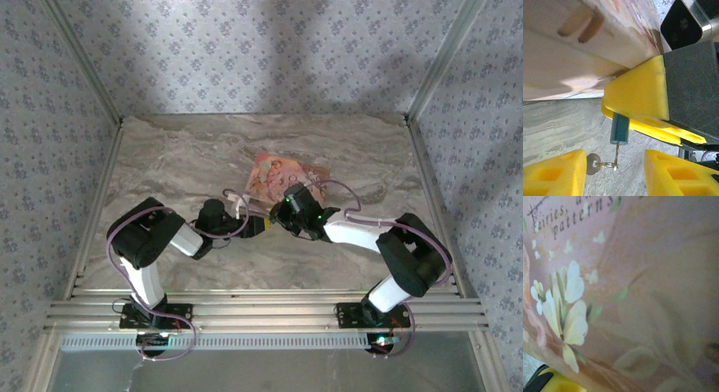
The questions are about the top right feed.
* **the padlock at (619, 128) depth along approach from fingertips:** 0.012 m
